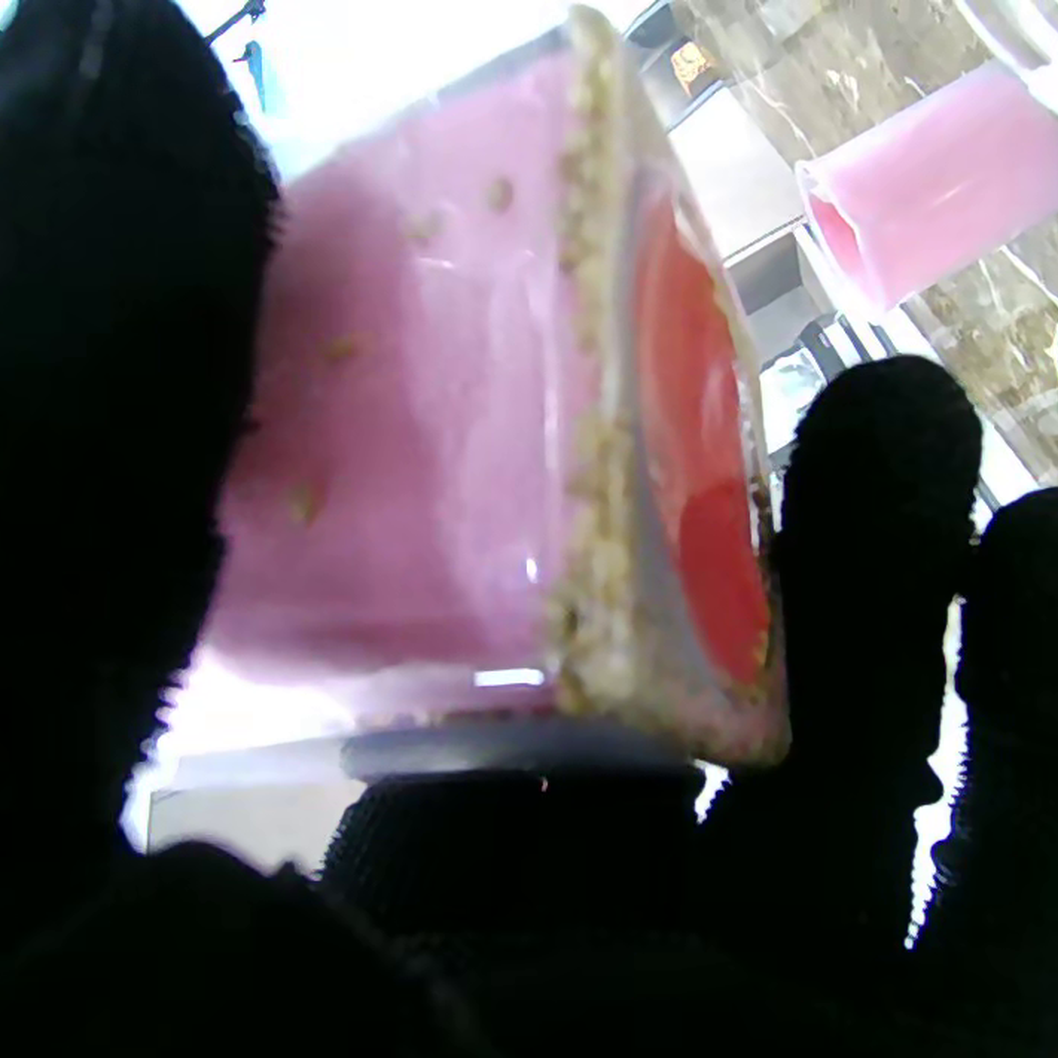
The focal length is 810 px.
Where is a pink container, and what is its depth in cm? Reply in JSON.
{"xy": [964, 168], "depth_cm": 27.8}
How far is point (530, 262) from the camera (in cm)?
7.1
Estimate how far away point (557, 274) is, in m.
0.070
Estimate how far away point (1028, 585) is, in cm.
9.1
